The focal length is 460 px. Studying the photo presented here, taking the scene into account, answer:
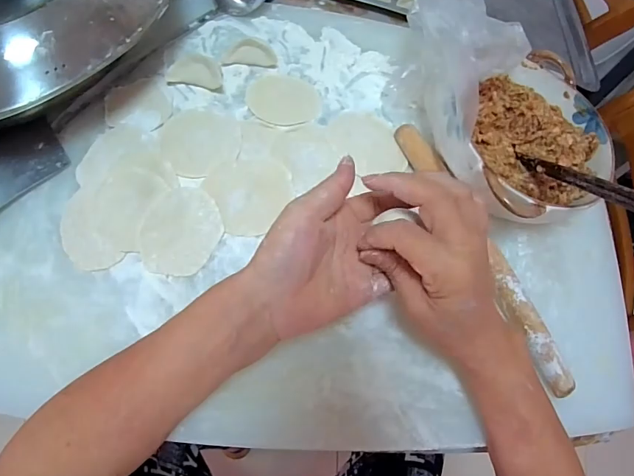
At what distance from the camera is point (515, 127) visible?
413 millimetres

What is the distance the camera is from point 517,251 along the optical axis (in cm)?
40.5

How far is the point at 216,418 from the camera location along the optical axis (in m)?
0.299

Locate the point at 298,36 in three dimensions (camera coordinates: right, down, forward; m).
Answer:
(-0.023, -0.224, 0.470)

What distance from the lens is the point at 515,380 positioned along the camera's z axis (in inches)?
11.50

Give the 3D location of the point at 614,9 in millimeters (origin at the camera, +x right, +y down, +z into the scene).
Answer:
(548, -453, 642)

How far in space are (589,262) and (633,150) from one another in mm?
362

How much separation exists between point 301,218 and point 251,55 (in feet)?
0.797

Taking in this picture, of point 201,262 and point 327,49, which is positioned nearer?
point 201,262

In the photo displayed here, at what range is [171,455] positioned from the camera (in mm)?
538

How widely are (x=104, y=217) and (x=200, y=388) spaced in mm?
163

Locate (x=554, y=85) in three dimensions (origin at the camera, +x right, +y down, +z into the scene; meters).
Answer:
(0.254, -0.173, 0.428)

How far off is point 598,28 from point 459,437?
77.7 cm

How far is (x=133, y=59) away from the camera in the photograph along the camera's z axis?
1.333ft

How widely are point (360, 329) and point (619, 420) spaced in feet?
0.970

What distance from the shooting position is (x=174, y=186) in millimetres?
360

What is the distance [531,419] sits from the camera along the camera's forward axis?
0.288 metres

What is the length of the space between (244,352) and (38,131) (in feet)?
0.949

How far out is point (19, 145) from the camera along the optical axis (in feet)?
1.144
